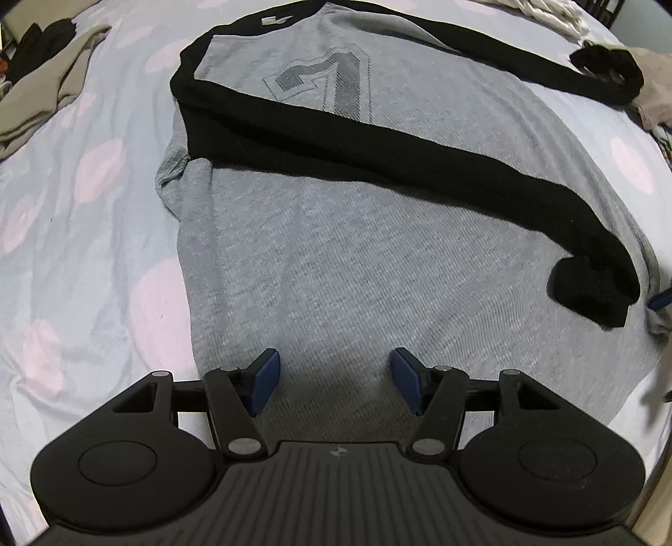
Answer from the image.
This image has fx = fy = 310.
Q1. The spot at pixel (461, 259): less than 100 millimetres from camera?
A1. no

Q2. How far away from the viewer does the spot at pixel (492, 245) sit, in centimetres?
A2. Looking through the camera, the spot at pixel (492, 245) is about 17.3 centimetres away.

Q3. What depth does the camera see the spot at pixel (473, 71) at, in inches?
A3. The range from the camera to the spot at pixel (473, 71) is 9.1 inches.

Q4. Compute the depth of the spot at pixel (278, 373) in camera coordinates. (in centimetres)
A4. The z-distance from the camera to the spot at pixel (278, 373) is 13.9 centimetres.

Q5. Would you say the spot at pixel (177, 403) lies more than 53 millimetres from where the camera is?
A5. yes

